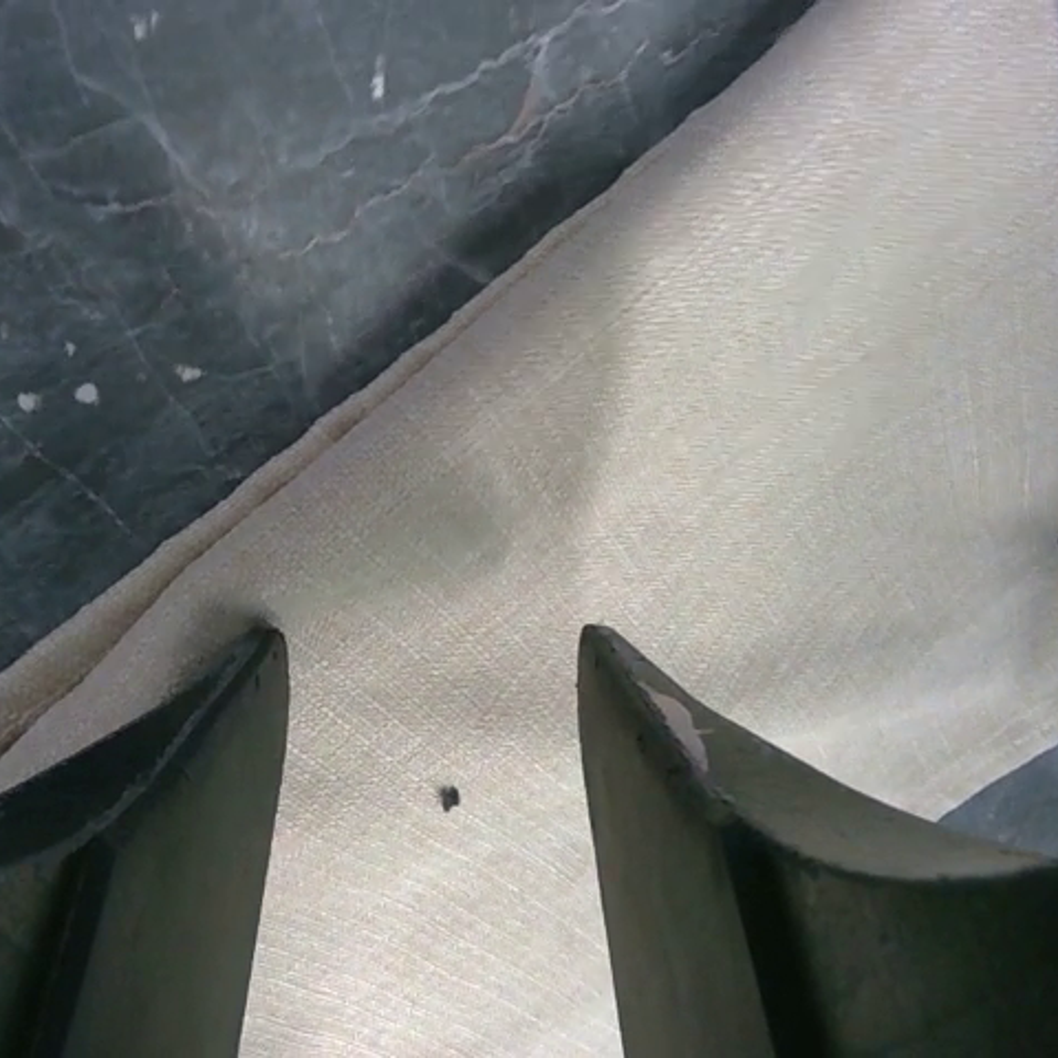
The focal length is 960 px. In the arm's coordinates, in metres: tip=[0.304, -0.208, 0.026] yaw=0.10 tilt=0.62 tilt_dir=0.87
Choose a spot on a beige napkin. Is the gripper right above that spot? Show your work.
Beige napkin: pixel (732, 441)
Going straight down, the gripper lands at: (386, 604)
Gap right in the image ≈ 0.071 m
Gap up in the image ≈ 0.018 m
Image right, in the arm's axes = (cos(yaw), sin(yaw)) = (cos(0.10), sin(0.10)) = (0.995, 0.100)
Image up, in the arm's axes = (-sin(yaw), cos(yaw)) = (-0.100, 0.995)
Move = gap right · image right + gap up · image up = 0.071 · (0.995, 0.100) + 0.018 · (-0.100, 0.995) = (0.069, 0.025) m
Target = tip + move = (0.304, -0.208) + (0.069, 0.025) = (0.373, -0.183) m
Length of the move = √(0.069² + 0.025²) = 0.073 m
Lined up (within 0.02 m)? 0.073 ≥ 0.02, so no
